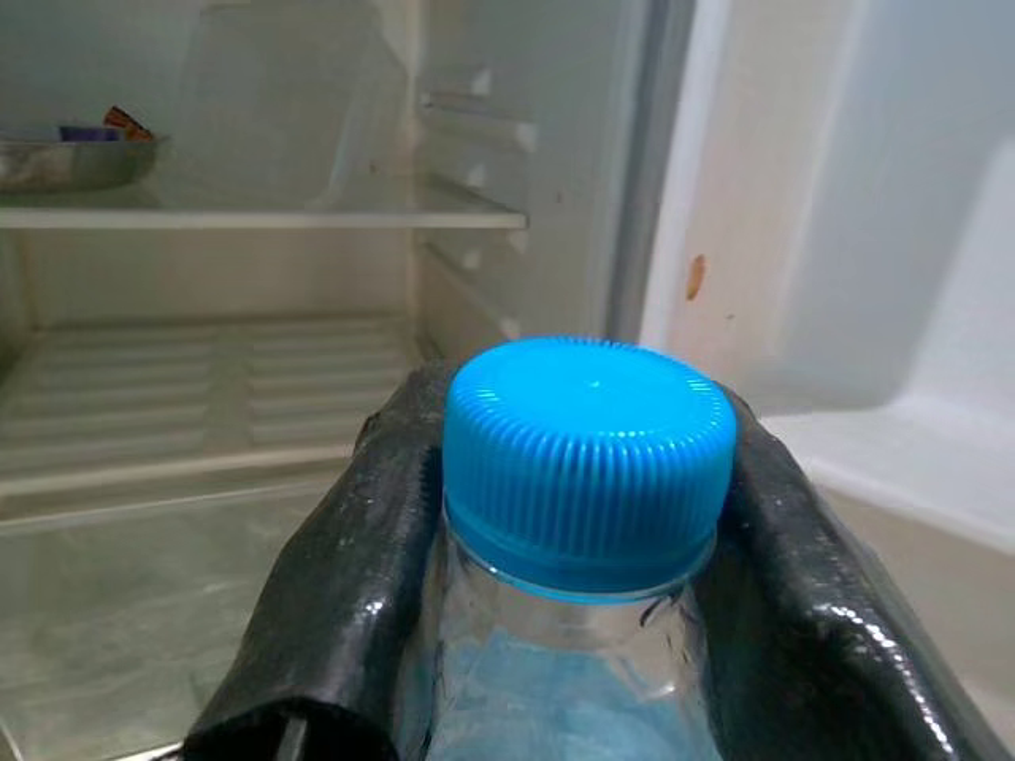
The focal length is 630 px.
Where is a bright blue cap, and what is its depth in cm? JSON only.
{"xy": [590, 447], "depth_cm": 5.8}
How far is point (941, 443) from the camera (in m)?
0.216
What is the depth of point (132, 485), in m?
0.389
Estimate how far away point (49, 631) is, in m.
0.408
